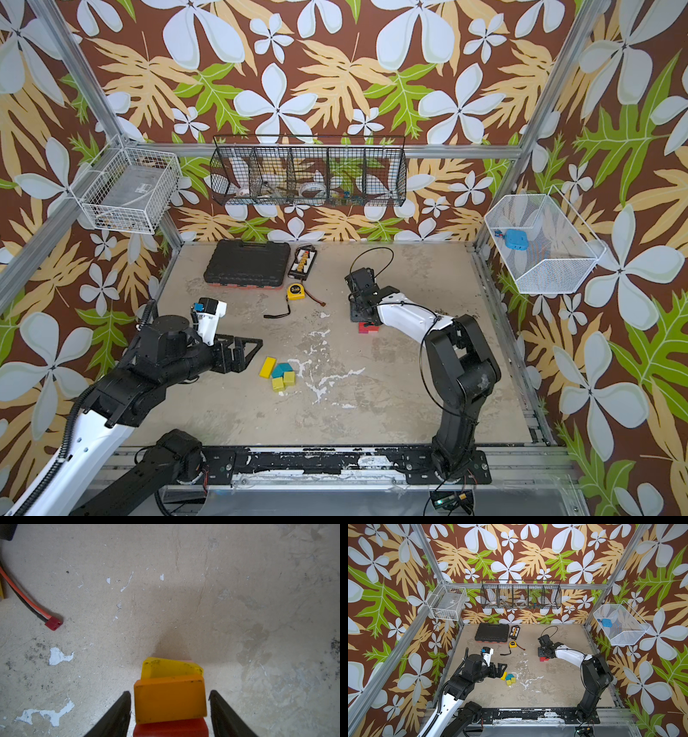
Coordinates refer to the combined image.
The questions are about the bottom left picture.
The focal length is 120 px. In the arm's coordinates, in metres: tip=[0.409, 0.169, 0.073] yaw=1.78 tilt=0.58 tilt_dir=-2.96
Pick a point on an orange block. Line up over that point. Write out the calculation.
Orange block: at (169, 701)
Going straight down, the gripper lands at: (168, 697)
Offset right in the picture ≈ 0.001 m
Offset up in the picture ≈ -0.002 m
Picture right, in the arm's axes = (cos(yaw), sin(yaw)) = (cos(1.78), sin(1.78)) = (-0.208, 0.978)
Picture up, in the arm's axes = (-sin(yaw), cos(yaw)) = (-0.978, -0.208)
Move = offset right · picture right + offset up · picture up = 0.001 · (-0.208, 0.978) + (-0.002) · (-0.978, -0.208) = (0.002, 0.001) m
New position = tip + move = (0.409, 0.169) + (0.002, 0.001) = (0.411, 0.170) m
Distance to move = √(0.002² + 0.001²) = 0.002 m
Lined up before moving (within 0.02 m)? 0.002 < 0.02, so yes
